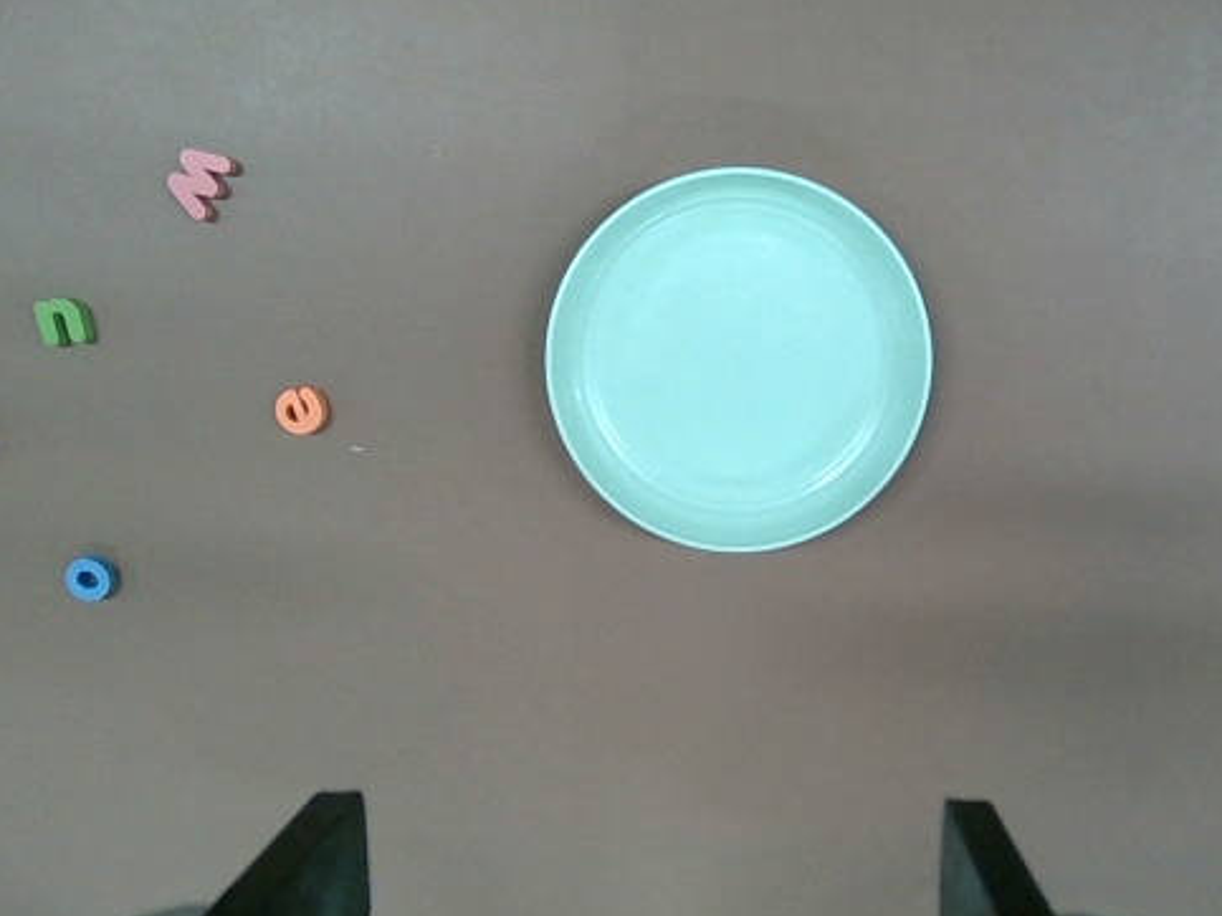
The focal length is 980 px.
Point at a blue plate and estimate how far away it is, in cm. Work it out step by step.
Position in the image: (740, 360)
Edge pixels: (547, 359), (929, 359)
Size in the image = 929 − 547 = 382 px
Physical size ≈ 19.7 cm
Depth = focal length × physical size / size in the image = 980 × 19.7 / 382 = 50.5 cm
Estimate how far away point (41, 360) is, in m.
0.526
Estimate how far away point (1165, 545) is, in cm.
55.0
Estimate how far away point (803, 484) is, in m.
0.536
